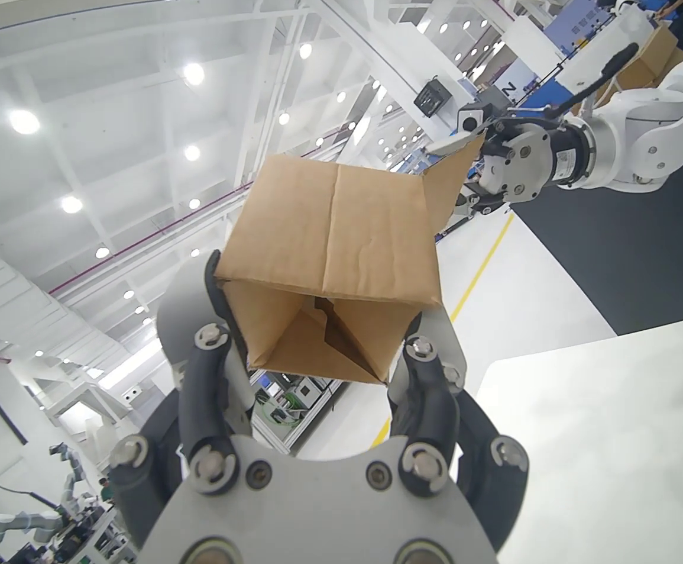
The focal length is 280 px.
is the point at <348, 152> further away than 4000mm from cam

yes

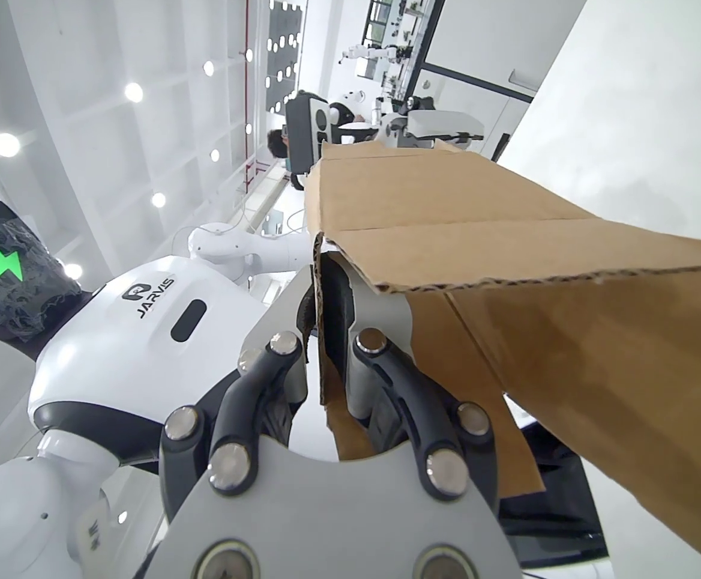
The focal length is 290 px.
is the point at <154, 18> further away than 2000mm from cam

yes

